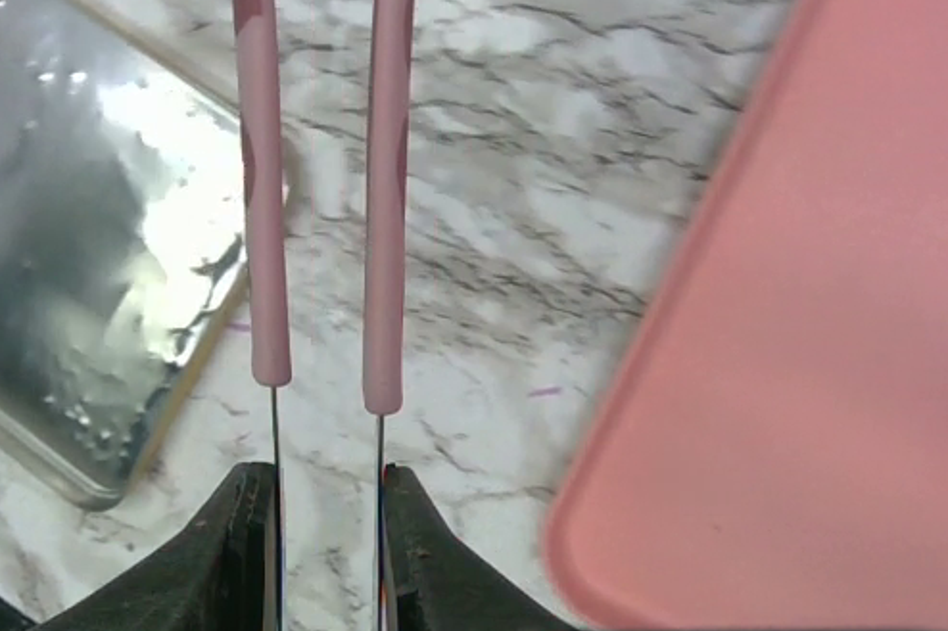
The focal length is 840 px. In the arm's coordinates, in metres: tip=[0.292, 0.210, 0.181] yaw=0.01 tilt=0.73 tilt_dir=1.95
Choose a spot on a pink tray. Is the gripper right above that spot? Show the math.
Pink tray: at (874, 459)
Going straight down, the gripper lands at: (490, 337)
Offset right in the picture: about 0.128 m
Offset up in the picture: about -0.035 m
Picture right, in the arm's axes = (cos(yaw), sin(yaw)) = (cos(0.01), sin(0.01)) = (1.000, 0.010)
Picture up, in the arm's axes = (-sin(yaw), cos(yaw)) = (-0.010, 1.000)
Move = offset right * picture right + offset up * picture up = 0.128 * (1.000, 0.010) + (-0.035) * (-0.010, 1.000) = (0.128, -0.034) m
Goal = tip + move = (0.292, 0.210) + (0.128, -0.034) = (0.420, 0.176) m
Length of the move = sqrt(0.128^2 + (-0.034)^2) = 0.132 m
Lined up (within 0.02 m)? 0.132 >= 0.02, so no
